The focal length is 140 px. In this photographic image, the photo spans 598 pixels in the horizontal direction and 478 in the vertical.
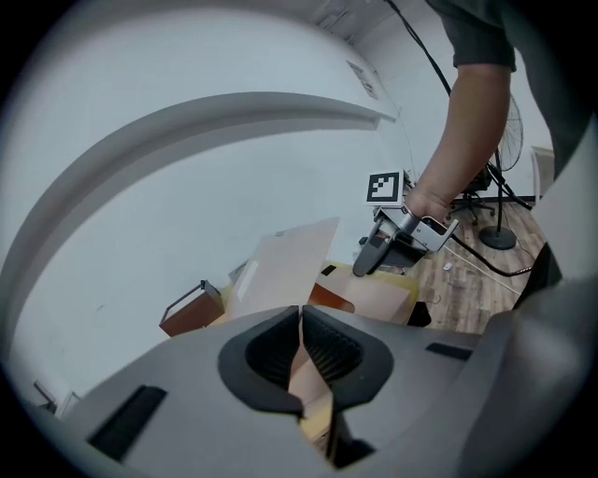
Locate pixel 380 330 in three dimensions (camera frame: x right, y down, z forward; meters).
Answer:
(0.045, 0.053, 0.065)

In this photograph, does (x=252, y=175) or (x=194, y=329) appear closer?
(x=194, y=329)

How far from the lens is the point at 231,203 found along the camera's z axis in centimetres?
58.1

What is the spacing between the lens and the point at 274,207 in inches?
27.46

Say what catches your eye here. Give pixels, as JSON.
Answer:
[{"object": "thin brown cover", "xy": [286, 265]}]

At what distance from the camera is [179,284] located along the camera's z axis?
465 mm

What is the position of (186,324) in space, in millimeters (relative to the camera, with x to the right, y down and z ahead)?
(-350, 268, 321)

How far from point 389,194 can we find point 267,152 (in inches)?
26.38

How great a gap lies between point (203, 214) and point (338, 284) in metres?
0.577

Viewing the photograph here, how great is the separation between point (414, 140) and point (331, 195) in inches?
77.99

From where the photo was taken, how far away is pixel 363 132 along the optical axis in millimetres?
1169

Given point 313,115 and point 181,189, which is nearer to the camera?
point 181,189

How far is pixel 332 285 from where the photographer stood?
0.841 feet

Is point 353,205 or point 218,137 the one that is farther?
point 353,205

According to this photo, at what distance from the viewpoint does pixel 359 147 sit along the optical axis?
111.5cm

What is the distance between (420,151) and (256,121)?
2.319 metres

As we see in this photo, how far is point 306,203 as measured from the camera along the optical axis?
0.804 m

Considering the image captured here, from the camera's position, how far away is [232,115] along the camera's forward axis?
52.7cm
